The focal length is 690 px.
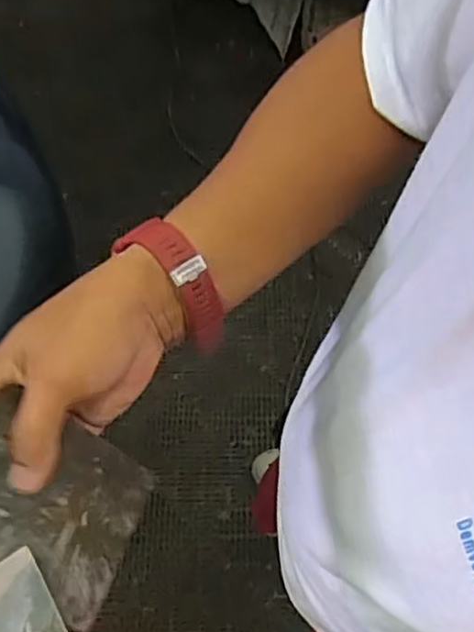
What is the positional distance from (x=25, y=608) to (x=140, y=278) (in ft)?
0.612

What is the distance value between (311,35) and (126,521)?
1.966m

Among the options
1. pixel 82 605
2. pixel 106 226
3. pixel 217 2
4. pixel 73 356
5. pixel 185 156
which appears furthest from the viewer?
pixel 217 2

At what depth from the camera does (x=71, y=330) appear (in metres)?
0.348

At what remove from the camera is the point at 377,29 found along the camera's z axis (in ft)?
1.367

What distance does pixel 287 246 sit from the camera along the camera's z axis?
42.4cm

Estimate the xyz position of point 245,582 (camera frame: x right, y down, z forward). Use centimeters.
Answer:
(1.8, 57.4, 141.9)

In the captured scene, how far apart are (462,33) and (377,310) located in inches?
5.49

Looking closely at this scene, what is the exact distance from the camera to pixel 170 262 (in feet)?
1.250

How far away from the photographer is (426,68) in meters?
0.388

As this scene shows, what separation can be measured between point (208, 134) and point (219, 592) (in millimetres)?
1330

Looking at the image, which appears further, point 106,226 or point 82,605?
point 106,226

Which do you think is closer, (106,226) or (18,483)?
(18,483)

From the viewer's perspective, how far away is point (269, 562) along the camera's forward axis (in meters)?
1.445

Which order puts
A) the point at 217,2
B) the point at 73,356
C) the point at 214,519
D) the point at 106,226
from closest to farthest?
the point at 73,356 < the point at 214,519 < the point at 106,226 < the point at 217,2

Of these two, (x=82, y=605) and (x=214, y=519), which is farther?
(x=214, y=519)

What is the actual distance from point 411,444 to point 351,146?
0.605 ft

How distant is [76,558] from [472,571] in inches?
8.48

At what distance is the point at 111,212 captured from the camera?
6.296 ft

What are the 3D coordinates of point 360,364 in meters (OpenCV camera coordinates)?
(0.070, 0.029, 0.390)

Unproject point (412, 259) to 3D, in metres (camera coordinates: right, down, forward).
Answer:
(0.090, -0.028, 0.359)

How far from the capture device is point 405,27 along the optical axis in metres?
0.394

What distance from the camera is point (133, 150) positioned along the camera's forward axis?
2.014 metres
